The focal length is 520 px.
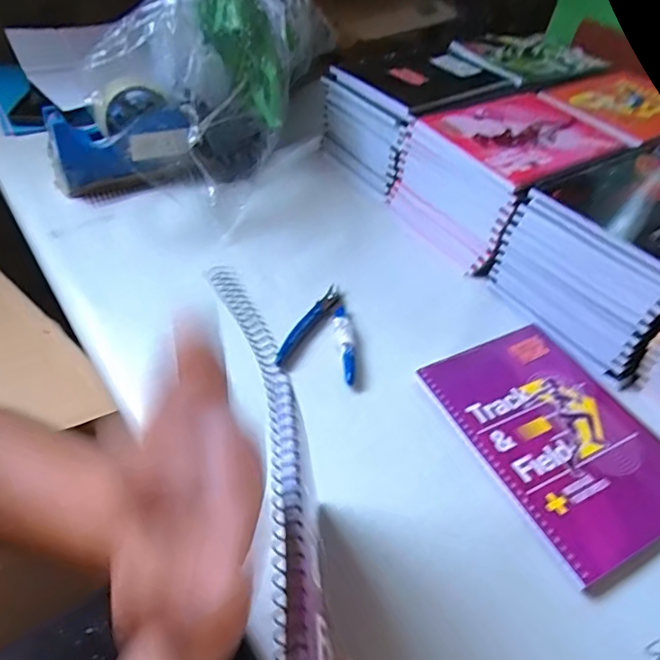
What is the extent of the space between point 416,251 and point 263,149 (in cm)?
23.0

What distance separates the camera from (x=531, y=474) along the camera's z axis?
393mm

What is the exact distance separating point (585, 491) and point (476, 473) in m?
0.080

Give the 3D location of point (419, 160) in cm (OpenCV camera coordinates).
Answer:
(10.2, -19.3, 58.9)

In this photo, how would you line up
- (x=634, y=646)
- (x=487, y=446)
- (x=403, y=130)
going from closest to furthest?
1. (x=634, y=646)
2. (x=487, y=446)
3. (x=403, y=130)

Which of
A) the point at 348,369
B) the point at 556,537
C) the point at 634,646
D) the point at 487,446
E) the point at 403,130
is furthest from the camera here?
the point at 403,130

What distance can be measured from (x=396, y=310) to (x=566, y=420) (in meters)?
0.186

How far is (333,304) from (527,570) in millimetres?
280

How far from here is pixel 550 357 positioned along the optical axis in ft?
1.565

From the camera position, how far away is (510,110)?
61.3 cm

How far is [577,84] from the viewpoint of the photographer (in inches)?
27.37

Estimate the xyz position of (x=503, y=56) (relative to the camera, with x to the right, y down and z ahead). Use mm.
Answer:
(249, -393, 740)

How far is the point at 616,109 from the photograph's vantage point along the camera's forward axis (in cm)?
64.4

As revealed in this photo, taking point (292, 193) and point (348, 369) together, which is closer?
point (348, 369)

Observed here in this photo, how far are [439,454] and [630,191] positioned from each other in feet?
1.053

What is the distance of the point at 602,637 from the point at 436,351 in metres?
0.241

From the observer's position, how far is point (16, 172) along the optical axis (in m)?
0.655

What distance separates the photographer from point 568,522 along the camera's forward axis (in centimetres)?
36.8

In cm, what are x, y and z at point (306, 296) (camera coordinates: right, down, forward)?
(-2.4, -3.4, 52.4)

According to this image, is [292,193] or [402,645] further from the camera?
[292,193]

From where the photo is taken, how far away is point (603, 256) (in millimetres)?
454

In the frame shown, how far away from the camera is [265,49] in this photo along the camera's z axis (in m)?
0.587
